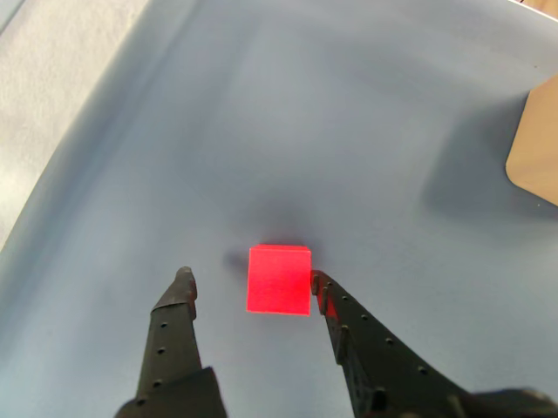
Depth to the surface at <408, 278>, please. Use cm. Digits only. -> 15.4
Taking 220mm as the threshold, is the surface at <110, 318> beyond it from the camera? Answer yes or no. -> No.
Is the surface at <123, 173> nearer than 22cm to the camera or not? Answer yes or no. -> Yes.
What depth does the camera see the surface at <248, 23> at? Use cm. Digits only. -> 15.8
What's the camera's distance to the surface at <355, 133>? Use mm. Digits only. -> 156
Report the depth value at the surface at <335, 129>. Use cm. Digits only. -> 15.7
